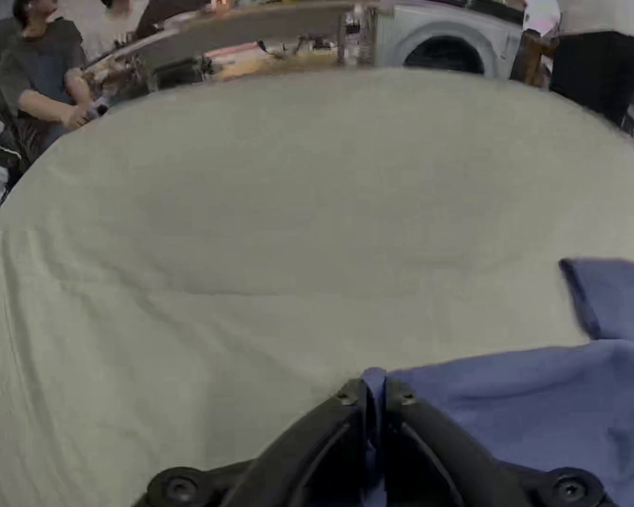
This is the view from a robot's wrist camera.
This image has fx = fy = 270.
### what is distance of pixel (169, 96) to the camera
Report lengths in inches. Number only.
20.9

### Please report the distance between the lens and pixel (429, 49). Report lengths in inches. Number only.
29.9

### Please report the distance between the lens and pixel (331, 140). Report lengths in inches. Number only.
11.5

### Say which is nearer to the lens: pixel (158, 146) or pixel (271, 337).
pixel (271, 337)

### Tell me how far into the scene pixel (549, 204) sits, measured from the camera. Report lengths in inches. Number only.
8.2

